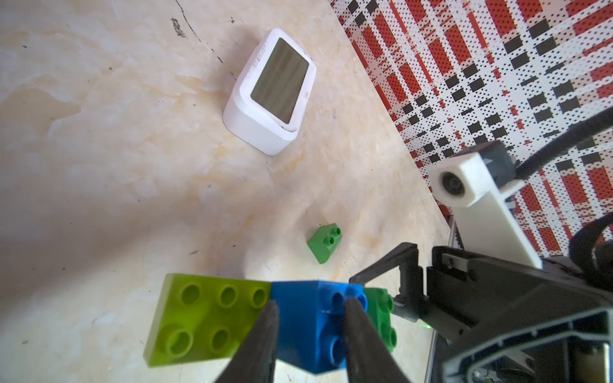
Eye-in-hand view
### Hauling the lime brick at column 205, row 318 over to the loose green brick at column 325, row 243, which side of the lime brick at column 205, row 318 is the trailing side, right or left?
Left.

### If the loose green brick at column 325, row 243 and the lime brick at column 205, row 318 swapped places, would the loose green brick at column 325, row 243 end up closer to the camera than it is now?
Yes.

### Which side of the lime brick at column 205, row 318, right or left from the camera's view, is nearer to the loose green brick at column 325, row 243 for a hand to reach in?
Right.

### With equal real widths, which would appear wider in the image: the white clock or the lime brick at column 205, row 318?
The lime brick.

